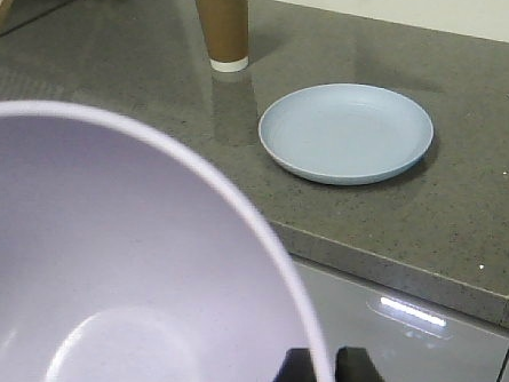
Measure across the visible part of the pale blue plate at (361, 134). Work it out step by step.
Real span ≈ 21.8 cm
Endpoints: (260, 134), (432, 134)
Span in the image = 432 - 260 = 172 px
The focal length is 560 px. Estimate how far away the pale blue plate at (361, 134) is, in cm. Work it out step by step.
Distance = focal length * real span / span in the image = 560 * 21.8 / 172 = 71.0 cm
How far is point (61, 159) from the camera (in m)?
0.128
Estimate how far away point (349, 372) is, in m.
0.102
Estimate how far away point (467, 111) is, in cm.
80.7
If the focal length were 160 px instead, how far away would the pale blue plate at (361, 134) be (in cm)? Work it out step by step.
Distance = focal length * real span / span in the image = 160 * 21.8 / 172 = 20.3 cm
